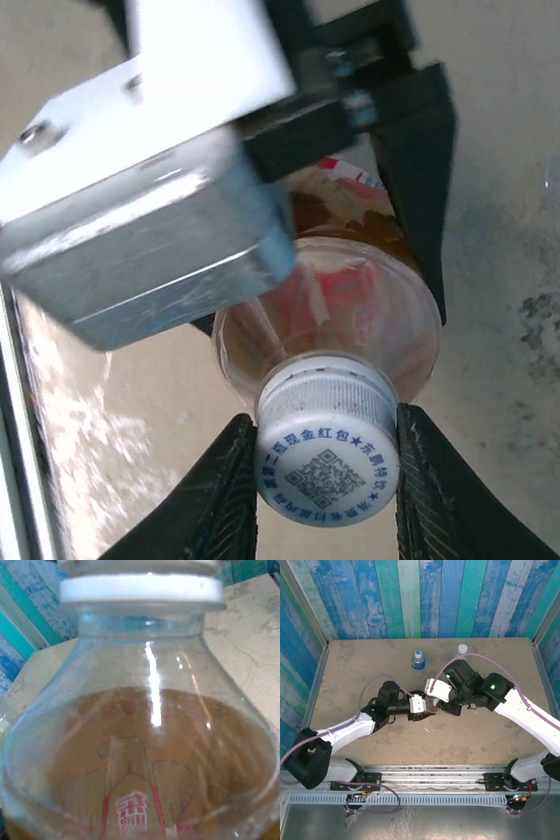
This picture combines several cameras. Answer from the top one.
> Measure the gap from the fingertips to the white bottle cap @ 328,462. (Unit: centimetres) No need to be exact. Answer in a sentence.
From the end effector fingertips to the white bottle cap @ 328,462 it is 1 cm.
